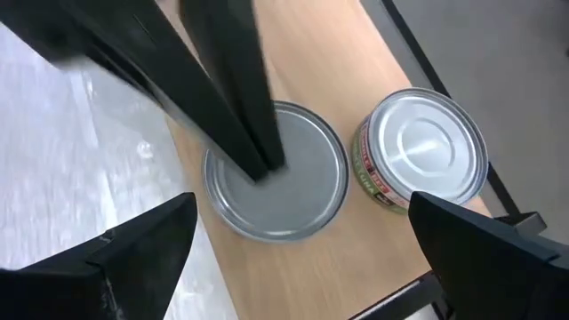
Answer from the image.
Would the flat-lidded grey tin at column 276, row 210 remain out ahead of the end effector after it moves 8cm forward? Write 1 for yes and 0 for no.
0
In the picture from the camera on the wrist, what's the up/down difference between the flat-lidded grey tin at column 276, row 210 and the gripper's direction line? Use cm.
2.4cm down
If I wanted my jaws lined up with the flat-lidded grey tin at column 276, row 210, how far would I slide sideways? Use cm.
1.5cm to the left
